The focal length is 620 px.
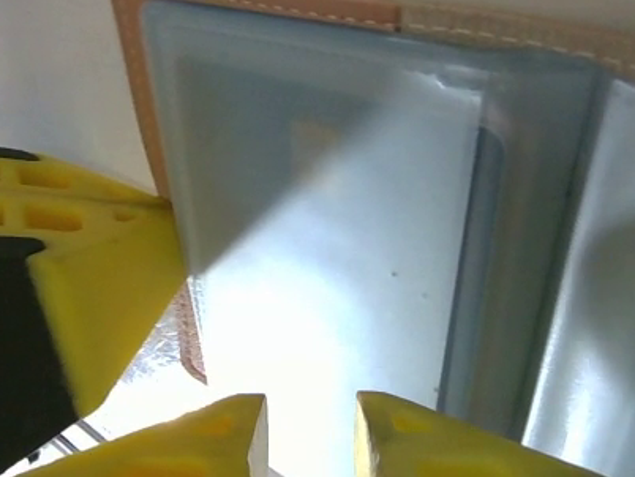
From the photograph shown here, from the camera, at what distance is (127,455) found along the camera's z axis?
0.07m

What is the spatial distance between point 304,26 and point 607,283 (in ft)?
0.17

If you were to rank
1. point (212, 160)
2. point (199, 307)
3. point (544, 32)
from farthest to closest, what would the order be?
point (199, 307)
point (212, 160)
point (544, 32)

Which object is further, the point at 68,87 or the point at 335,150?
the point at 68,87

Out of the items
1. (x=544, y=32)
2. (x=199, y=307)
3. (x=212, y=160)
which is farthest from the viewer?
(x=199, y=307)

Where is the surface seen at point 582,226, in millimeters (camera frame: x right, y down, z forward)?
(32, -1, 75)

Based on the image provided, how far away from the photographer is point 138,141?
135mm

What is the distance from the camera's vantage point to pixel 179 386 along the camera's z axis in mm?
179

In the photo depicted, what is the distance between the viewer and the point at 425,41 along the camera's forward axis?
0.08 metres

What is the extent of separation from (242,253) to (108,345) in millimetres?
29

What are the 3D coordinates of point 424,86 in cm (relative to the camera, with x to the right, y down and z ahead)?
(1.3, -1.9, 7.6)

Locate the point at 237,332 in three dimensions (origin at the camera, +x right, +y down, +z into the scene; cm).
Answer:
(-1.6, 1.9, 12.7)

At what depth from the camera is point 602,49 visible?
69 mm

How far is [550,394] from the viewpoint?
0.290ft

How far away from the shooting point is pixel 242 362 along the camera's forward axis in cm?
13.2

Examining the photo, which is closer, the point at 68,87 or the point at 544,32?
the point at 544,32

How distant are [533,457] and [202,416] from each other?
0.135 ft

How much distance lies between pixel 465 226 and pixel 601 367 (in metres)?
0.03

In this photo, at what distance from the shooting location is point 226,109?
0.10 m

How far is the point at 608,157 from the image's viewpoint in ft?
0.23

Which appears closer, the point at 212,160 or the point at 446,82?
the point at 446,82

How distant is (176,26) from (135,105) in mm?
26
